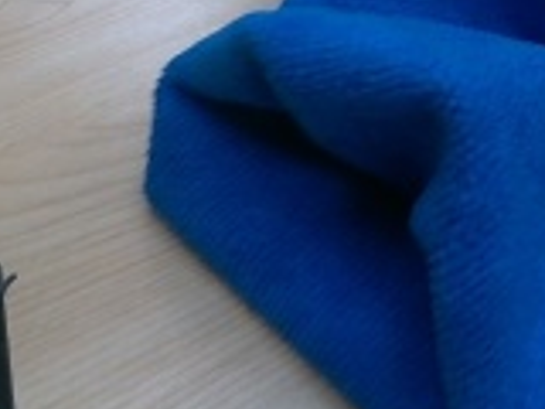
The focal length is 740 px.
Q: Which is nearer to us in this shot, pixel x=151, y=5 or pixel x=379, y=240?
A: Pixel x=379, y=240
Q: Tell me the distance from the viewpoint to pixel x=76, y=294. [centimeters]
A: Approx. 16.3 centimetres
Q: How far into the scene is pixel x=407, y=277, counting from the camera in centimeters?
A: Approx. 16.4 centimetres
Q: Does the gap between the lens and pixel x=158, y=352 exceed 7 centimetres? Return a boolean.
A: True
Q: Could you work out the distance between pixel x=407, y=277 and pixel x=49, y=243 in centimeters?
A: Approx. 8.3 centimetres
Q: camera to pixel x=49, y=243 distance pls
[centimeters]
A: Approx. 17.1 centimetres
